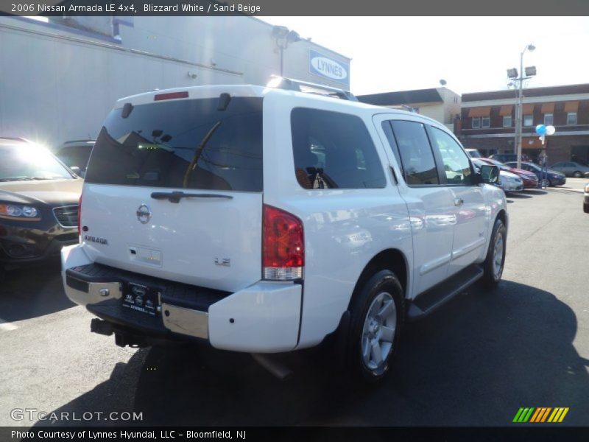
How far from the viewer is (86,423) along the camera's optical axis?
2998mm

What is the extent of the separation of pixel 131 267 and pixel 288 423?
1.42 m

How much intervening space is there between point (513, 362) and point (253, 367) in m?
2.07

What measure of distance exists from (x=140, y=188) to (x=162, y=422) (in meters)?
1.46

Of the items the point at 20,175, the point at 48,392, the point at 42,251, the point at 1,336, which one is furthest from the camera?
the point at 20,175

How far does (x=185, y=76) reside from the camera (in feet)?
50.8

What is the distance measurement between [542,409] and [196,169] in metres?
2.71

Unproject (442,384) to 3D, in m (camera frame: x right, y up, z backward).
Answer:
(1.07, -1.17, -3.56)

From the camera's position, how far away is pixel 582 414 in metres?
3.19

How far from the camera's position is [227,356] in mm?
3832

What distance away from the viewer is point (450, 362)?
3922mm

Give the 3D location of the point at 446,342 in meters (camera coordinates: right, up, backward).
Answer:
(1.33, -1.06, -4.34)

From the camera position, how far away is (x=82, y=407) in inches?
125

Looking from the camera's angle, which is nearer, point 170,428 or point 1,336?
point 170,428

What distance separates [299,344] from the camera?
280 cm

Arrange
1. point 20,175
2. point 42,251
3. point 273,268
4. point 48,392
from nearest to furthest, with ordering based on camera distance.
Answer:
point 273,268 < point 48,392 < point 42,251 < point 20,175

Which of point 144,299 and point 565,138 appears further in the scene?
point 565,138

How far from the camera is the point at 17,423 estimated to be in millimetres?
2994

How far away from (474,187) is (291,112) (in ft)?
9.76

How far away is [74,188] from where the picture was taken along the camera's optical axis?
6.23 metres

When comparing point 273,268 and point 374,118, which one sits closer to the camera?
point 273,268

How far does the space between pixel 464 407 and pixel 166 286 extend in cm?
209

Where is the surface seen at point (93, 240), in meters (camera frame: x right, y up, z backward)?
(-1.43, -0.14, -3.52)
